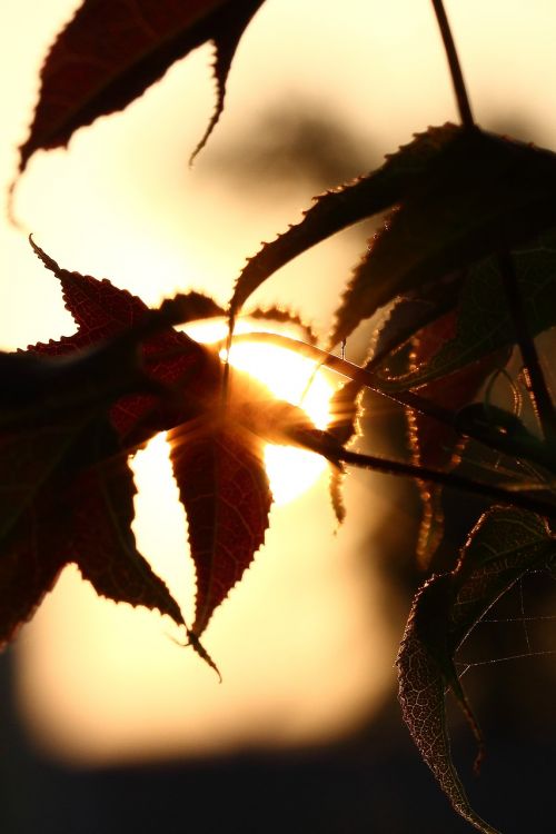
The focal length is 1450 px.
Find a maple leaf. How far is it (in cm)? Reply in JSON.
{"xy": [192, 435], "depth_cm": 34.1}
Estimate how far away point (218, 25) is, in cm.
29.6
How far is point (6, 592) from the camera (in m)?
0.30
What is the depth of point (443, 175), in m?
0.27
